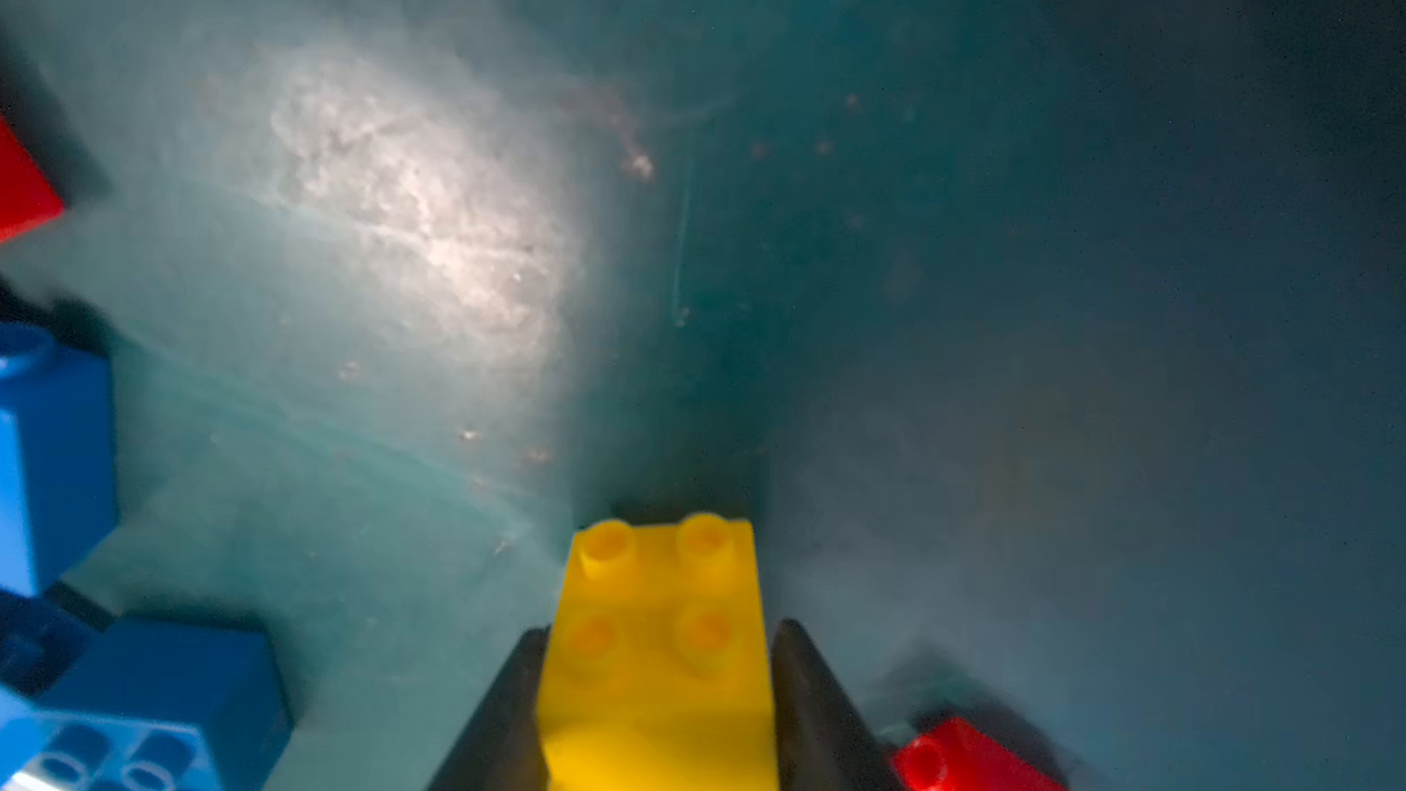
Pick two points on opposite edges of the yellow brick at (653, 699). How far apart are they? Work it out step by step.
True size: about 3.0 cm
Edges: (537, 701), (771, 697)
Size in the image = sqrt((771 - 537)^2 + (701 - 697)^2) = 234 px
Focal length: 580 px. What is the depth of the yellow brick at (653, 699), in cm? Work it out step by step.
Distance = focal length * true size / size in the image = 580 * 3.0 / 234 = 7.4 cm
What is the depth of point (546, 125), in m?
0.08
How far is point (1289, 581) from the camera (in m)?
0.10
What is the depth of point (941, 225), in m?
0.08
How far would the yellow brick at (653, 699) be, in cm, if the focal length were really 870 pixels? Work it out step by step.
Distance = focal length * true size / size in the image = 870 * 3.0 / 234 = 11.2 cm
